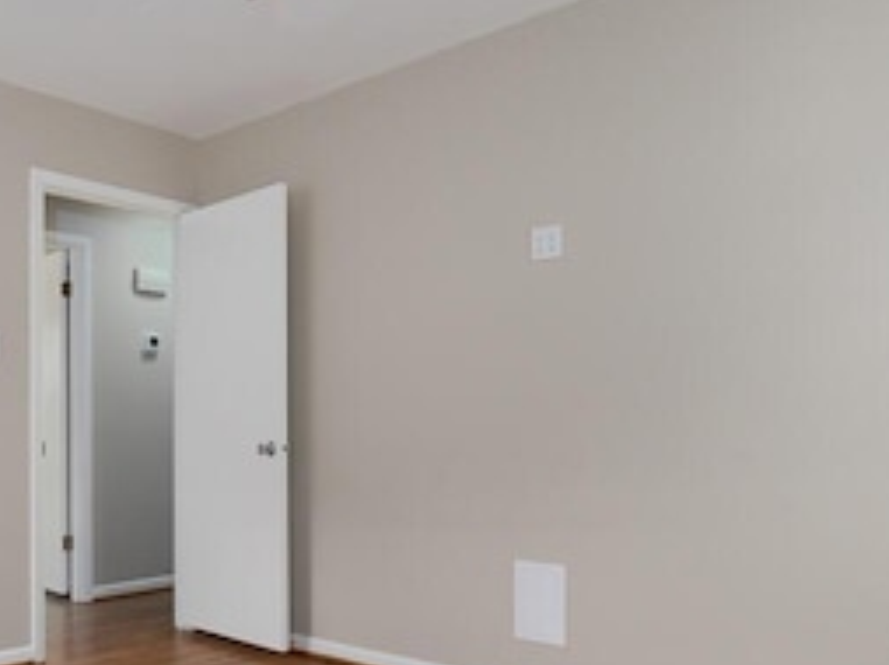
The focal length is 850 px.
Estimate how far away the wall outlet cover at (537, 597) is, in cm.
310.4
